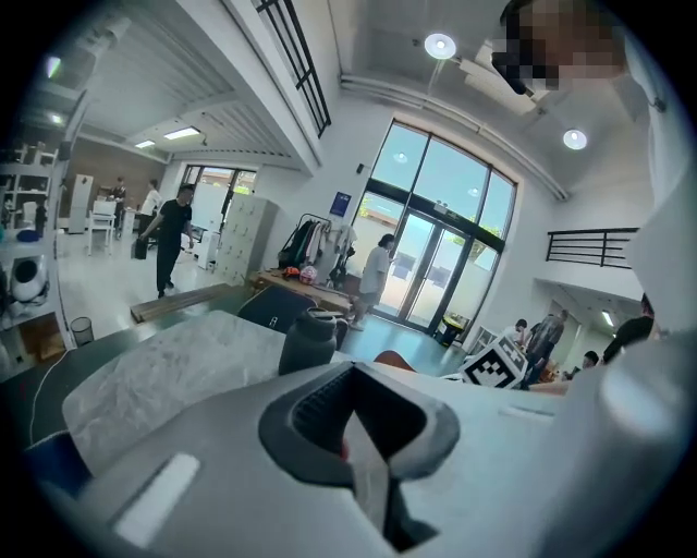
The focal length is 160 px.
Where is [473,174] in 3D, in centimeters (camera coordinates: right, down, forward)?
(277.8, -242.4, 283.4)

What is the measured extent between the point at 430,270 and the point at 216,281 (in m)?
4.28

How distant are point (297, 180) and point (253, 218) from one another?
117.4cm

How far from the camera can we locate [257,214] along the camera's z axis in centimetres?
268.7

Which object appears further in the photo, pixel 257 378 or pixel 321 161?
pixel 321 161

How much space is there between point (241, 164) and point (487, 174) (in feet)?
19.00

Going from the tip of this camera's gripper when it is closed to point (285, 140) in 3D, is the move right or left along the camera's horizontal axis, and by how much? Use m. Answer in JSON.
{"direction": "left", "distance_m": 0.896}

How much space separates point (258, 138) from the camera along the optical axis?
2.25 metres

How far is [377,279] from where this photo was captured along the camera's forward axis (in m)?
2.54

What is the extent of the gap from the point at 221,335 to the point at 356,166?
11.294 feet

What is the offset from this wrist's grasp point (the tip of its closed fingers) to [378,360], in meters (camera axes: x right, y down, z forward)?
(0.093, 0.231, 0.449)

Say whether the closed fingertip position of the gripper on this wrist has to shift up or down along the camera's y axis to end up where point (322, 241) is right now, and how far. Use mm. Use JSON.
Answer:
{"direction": "up", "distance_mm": 744}

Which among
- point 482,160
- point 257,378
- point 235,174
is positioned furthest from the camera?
point 235,174

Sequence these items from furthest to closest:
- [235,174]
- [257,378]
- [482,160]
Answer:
[235,174], [482,160], [257,378]

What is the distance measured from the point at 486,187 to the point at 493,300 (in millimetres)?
2537

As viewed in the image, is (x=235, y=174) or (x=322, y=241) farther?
(x=235, y=174)

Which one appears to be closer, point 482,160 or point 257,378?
point 257,378

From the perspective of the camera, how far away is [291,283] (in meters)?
2.08

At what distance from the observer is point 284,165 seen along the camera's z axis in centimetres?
285.6

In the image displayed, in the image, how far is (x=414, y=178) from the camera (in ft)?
9.85

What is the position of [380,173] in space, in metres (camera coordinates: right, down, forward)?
(0.628, -2.255, 3.057)

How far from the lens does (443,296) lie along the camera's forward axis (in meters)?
3.31

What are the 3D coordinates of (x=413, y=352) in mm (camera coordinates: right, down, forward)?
(1030, 1167, 2492)

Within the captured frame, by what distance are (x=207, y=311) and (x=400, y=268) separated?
3.39 meters

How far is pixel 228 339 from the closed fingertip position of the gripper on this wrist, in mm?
548

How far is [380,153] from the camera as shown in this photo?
117.36 inches

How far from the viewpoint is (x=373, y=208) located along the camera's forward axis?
3197 millimetres
